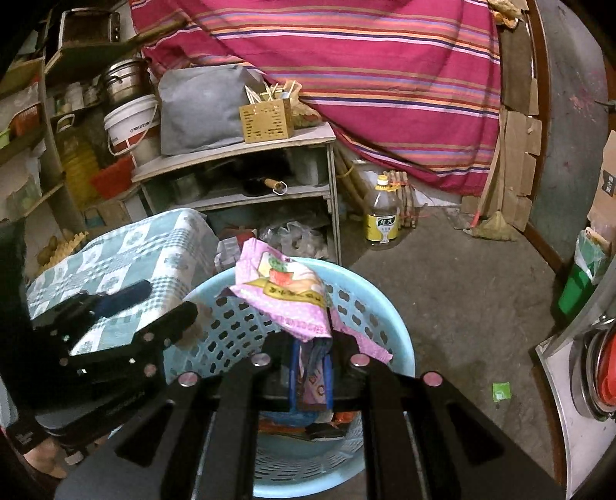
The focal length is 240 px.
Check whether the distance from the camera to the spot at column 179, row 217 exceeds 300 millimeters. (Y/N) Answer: Y
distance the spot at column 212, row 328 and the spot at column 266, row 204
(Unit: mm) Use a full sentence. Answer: In the real scene, the spot at column 212, row 328 and the spot at column 266, row 204 are separated by 805 millimeters, point to point.
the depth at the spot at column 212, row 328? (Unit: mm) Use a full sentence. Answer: Along the camera's viewing axis, the spot at column 212, row 328 is 269 millimeters out.
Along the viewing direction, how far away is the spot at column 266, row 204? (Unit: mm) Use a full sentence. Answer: The image puts the spot at column 266, row 204 at a depth of 1011 millimeters.
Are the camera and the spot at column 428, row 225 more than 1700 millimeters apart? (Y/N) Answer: N
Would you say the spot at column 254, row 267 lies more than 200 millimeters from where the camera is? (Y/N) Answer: N
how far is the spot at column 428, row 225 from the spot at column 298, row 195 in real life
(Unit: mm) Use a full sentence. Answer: Taking depth into account, the spot at column 298, row 195 and the spot at column 428, row 225 are 807 millimeters apart.
